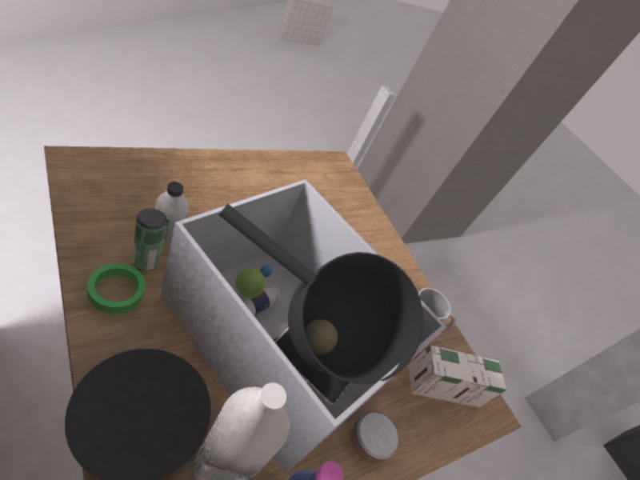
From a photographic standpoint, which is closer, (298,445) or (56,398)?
(298,445)

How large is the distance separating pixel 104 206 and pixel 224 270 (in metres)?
0.297

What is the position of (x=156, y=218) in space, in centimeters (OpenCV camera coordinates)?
(-30.3, -3.9, 83.0)

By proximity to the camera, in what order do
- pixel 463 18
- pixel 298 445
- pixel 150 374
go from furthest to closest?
1. pixel 463 18
2. pixel 150 374
3. pixel 298 445

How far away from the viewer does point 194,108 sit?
2.641 metres

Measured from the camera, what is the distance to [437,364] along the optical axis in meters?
0.895

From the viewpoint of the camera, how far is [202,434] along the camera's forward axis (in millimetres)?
723

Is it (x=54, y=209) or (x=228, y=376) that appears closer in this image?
(x=228, y=376)

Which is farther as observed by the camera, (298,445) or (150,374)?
(150,374)

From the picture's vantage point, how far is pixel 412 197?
2349 millimetres

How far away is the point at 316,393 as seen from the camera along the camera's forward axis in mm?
862

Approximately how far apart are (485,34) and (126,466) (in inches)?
77.97

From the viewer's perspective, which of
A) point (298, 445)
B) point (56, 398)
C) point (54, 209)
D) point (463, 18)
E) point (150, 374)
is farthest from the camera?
point (463, 18)

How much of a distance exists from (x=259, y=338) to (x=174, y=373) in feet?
0.720

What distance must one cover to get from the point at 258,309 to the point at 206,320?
0.492 feet

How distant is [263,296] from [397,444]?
1.231ft

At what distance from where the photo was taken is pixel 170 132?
2421 millimetres

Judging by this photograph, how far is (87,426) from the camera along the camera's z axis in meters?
0.682

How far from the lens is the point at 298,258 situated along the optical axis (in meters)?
1.014

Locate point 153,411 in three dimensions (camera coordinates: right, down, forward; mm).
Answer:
(-273, 281, 735)

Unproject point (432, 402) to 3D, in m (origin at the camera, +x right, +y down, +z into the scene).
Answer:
(0.238, 0.342, 0.948)

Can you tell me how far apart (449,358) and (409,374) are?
103mm

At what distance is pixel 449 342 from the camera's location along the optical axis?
1077 millimetres
